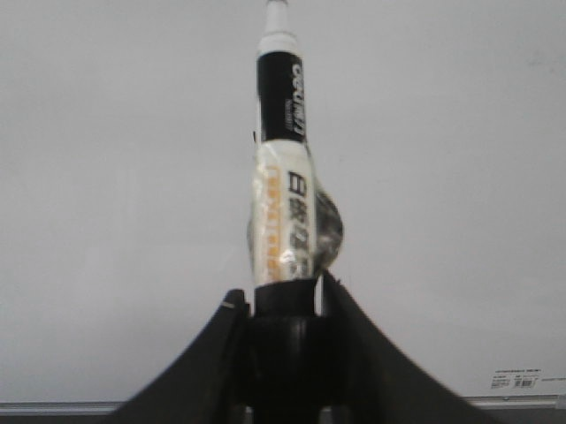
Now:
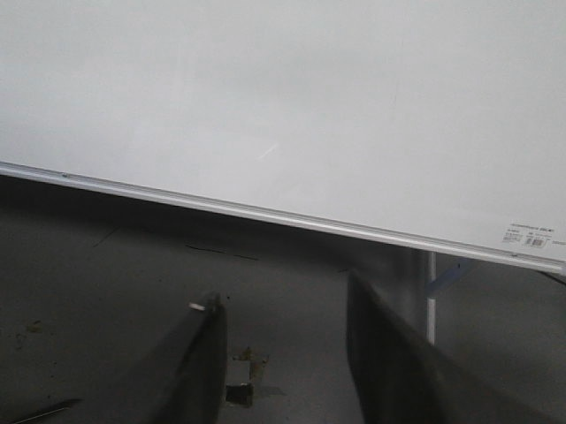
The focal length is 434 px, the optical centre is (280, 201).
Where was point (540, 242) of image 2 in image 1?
[529, 382]
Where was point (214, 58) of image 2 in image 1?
[144, 272]
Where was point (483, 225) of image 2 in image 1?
[468, 377]
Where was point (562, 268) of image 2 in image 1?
[556, 402]
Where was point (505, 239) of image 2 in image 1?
[493, 386]
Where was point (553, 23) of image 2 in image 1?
[495, 191]
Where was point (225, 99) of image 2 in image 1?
[164, 307]
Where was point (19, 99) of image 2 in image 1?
out of view
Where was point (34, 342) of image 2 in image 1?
out of view
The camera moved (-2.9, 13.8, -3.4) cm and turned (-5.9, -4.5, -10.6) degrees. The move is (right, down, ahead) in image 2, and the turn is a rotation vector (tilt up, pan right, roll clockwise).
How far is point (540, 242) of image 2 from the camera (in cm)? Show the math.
Match in image 1: (529, 382)
Lens distortion: small
Corrected for the turn = (529, 382) rotated by (5.9, 4.5, 10.6) degrees = (530, 384)
Shift in y = 384 − 242 = 142 px
Pixels from centre = 384 − 201 = 183 px
Depth = (focal length × move down − pixels from centre × move ahead) ÷ shift = (434 × 13.8 − 183 × (-3.4)) ÷ 142 = (5989.2 − (-622.2)) ÷ 142 = 6611.4 ÷ 142 = 46.6 cm
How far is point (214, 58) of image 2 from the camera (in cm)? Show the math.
Match in image 1: (144, 272)
Lens distortion: small
Corrected for the turn = (144, 272) rotated by (5.9, 4.5, 10.6) degrees = (175, 204)
Shift in y = 204 − 58 = 146 px
Pixels from centre = 204 − 201 = 3 px
Depth = (focal length × move down − pixels from centre × move ahead) ÷ shift = (434 × 13.8 − 3 × (-3.4)) ÷ 146 = (5989.2 − (-10.2)) ÷ 146 = 5999.4 ÷ 146 = 41.1 cm
